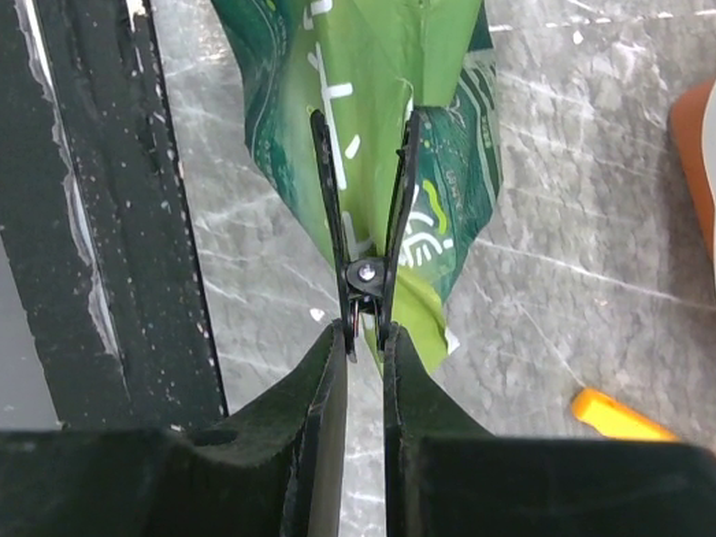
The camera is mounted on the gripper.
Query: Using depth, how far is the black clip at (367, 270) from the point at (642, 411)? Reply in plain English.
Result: Going straight from the black clip at (367, 270) to the point at (642, 411) covers 35.1 centimeters.
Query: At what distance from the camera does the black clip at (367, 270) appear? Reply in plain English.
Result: From the viewpoint of this photo, the black clip at (367, 270) is 14.9 centimeters away.
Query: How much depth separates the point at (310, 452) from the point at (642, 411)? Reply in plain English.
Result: The point at (642, 411) is more remote from the camera than the point at (310, 452) by 33.5 centimeters.
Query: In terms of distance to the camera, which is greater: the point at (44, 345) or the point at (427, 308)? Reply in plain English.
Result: Of the point at (44, 345) and the point at (427, 308), the one sitting further away is the point at (44, 345).
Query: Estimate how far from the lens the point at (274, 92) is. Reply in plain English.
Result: The camera depth at the point at (274, 92) is 21.8 centimeters.
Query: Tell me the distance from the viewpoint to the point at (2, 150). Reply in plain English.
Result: The point at (2, 150) appears at a camera distance of 33.3 centimeters.
